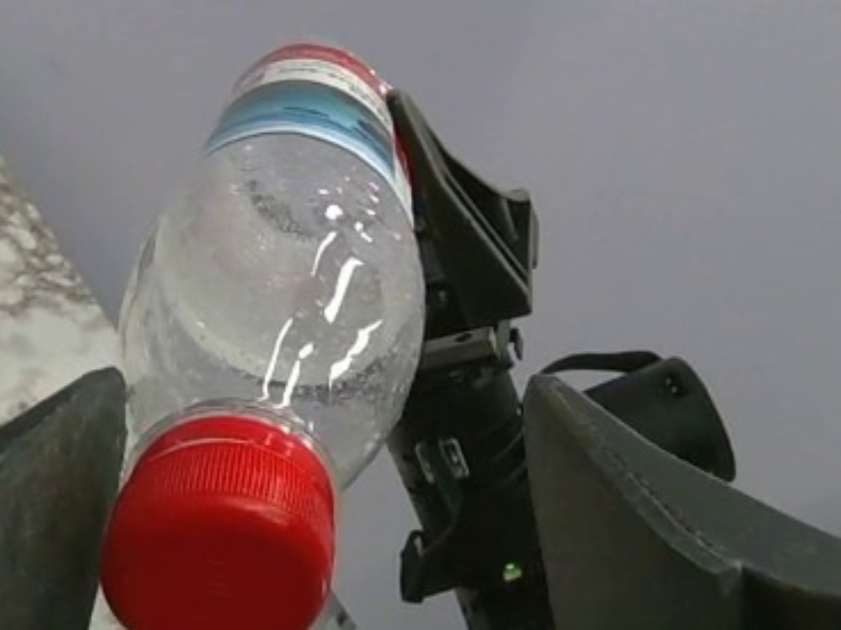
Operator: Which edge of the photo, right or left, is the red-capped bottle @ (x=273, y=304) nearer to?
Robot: left
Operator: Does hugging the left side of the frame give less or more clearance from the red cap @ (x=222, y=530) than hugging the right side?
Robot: less
